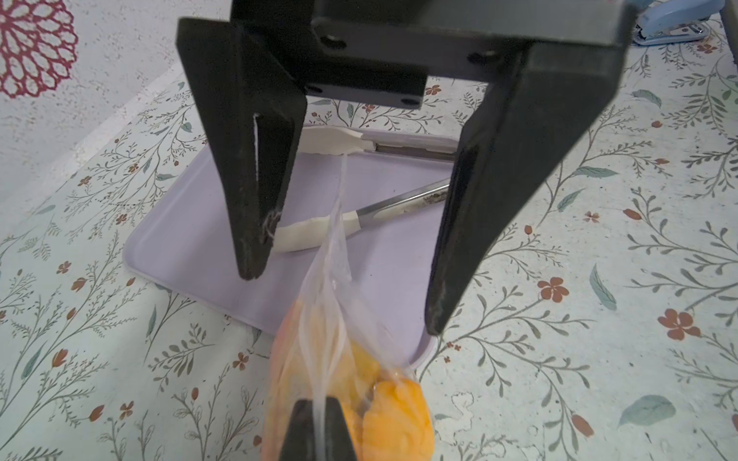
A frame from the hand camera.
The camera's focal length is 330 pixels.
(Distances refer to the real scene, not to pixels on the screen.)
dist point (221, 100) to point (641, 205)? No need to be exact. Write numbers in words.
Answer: twelve inches
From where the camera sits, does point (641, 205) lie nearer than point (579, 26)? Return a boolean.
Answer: false
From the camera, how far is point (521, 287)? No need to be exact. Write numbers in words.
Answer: nine inches
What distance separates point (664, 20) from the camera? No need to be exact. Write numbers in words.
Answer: fourteen inches
